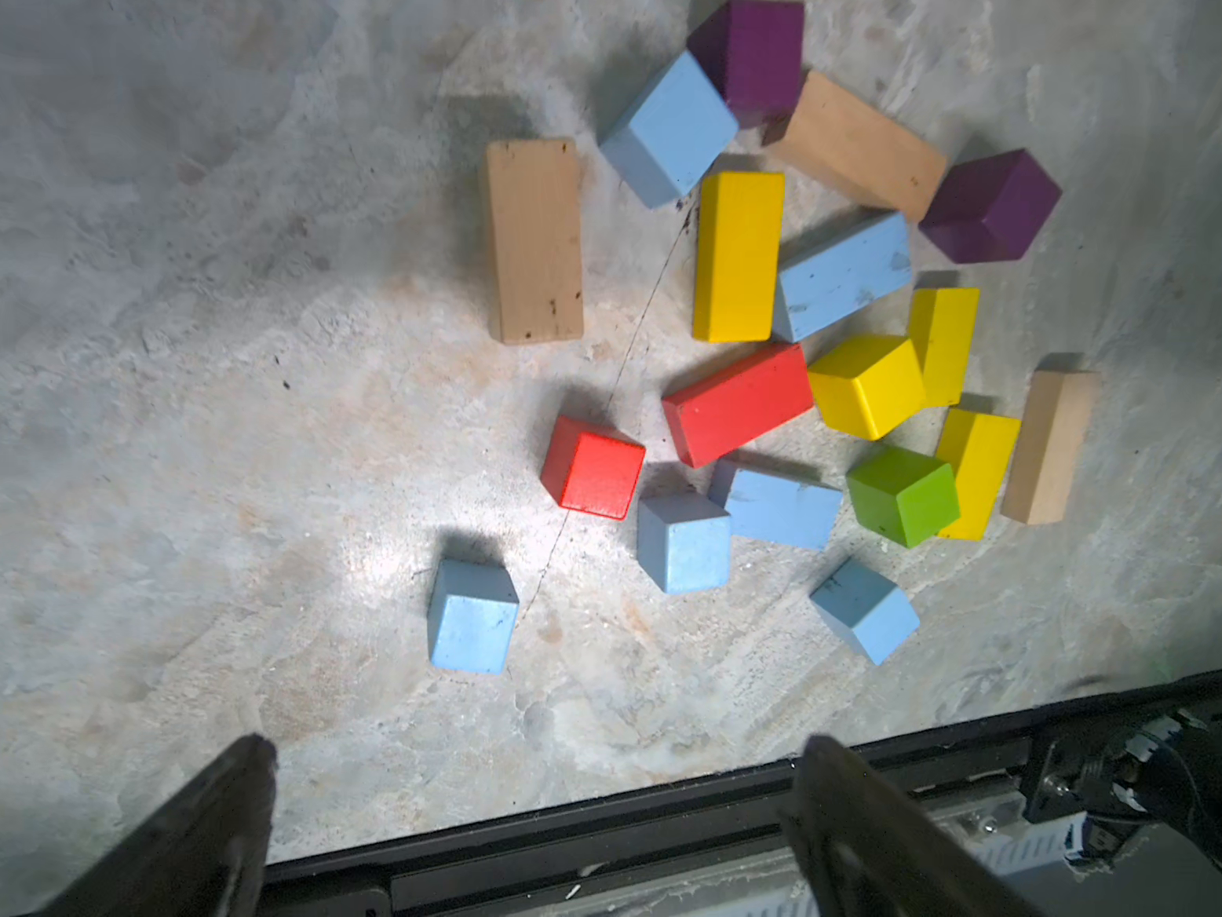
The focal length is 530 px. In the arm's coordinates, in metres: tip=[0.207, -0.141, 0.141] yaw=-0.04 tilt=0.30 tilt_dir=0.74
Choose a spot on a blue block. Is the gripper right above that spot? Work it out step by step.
Blue block: pixel (671, 133)
Going straight down, the gripper lands at: (463, 497)
Offset right in the image: about 0.071 m
Offset up in the image: about 0.126 m
Image right, in the arm's axes = (cos(yaw), sin(yaw)) = (cos(-0.04), sin(-0.04)) = (0.999, -0.040)
Image up, in the arm's axes = (-sin(yaw), cos(yaw)) = (0.040, 0.999)
Move = offset right * image right + offset up * image up = 0.071 * (0.999, -0.040) + 0.126 * (0.040, 0.999) = (0.076, 0.123) m
Target = tip + move = (0.207, -0.141) + (0.076, 0.123) = (0.283, -0.018) m
Distance to move = sqrt(0.076^2 + 0.123^2) = 0.145 m
Lined up (within 0.02 m)? 0.145 >= 0.02, so no
